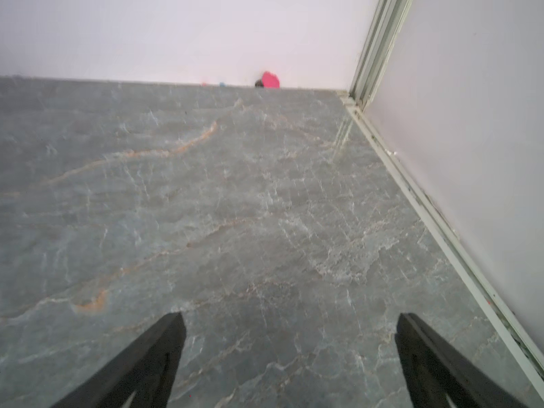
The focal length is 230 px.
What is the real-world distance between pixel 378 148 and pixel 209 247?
0.899ft

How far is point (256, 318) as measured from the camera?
0.573ft

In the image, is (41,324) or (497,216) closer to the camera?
(41,324)

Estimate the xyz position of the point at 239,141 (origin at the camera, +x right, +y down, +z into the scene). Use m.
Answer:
(-0.041, -0.076, 0.300)

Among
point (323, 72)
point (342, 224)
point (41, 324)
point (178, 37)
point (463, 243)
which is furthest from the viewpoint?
point (323, 72)

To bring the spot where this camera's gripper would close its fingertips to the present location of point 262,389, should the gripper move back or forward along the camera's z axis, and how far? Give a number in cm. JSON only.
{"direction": "forward", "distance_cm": 5.4}

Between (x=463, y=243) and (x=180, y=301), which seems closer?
(x=180, y=301)

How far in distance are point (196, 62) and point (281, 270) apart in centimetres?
32.7

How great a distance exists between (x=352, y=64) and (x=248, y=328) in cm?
44.2

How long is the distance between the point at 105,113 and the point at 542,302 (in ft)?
1.747

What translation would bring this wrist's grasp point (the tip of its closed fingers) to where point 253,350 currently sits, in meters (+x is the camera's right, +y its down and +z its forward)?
(-0.020, 0.047, 0.067)

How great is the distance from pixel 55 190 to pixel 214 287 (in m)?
0.175

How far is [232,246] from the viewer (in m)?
0.209

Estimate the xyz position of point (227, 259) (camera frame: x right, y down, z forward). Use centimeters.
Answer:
(-3.7, 4.4, 20.1)

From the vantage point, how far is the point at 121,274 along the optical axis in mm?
185

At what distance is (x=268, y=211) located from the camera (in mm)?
236

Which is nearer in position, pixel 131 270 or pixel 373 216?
pixel 131 270

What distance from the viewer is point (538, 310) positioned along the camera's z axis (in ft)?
0.717

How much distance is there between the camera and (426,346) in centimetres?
7.4

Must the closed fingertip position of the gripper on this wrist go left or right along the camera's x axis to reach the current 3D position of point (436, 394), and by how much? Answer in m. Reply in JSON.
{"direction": "right", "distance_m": 0.049}

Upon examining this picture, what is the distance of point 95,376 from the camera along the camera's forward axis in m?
0.066

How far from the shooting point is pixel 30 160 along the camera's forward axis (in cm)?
24.3

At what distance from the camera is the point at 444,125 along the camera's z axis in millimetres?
289

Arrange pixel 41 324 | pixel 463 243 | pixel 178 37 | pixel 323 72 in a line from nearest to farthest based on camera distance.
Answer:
pixel 41 324 < pixel 463 243 < pixel 178 37 < pixel 323 72

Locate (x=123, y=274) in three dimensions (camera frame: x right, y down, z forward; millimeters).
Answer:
(-113, 50, 186)

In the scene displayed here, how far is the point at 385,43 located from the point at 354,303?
37.8cm

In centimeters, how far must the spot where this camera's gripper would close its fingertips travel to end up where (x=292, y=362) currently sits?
8.4
